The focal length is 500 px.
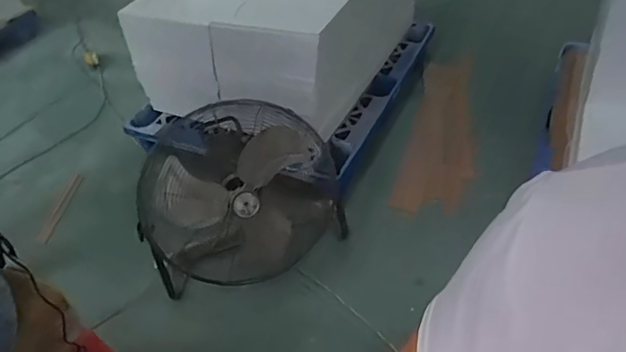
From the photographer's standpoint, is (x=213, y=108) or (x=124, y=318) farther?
(x=124, y=318)

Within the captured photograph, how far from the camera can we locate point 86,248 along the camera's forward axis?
198.6 cm

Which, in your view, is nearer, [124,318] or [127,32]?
[124,318]

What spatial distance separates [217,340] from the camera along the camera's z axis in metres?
1.620

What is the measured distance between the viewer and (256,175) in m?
1.469

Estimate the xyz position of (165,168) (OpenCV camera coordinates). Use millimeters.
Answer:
(-384, -19, 1306)

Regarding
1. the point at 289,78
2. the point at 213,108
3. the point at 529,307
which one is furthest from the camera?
the point at 289,78

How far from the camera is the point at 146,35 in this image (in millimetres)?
1711

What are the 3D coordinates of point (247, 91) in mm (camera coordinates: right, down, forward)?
(-218, -283, 1677)

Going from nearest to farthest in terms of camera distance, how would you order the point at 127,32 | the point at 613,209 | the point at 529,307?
the point at 613,209 → the point at 529,307 → the point at 127,32

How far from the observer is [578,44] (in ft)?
6.903

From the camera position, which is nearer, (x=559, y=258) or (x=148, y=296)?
(x=559, y=258)

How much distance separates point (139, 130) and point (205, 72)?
42.5 centimetres

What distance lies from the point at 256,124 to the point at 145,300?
0.663 metres

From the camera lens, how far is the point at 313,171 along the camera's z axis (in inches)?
66.22

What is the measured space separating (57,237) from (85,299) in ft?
0.875

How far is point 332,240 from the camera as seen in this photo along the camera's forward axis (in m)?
1.745

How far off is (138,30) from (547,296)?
67.53 inches

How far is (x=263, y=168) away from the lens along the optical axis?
146.2 cm

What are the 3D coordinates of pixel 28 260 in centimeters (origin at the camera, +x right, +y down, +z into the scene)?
(-106.4, 31.7, 187.8)

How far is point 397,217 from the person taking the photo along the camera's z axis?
5.956 feet

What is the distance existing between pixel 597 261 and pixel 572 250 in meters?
0.011

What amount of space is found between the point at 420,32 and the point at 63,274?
1823 millimetres
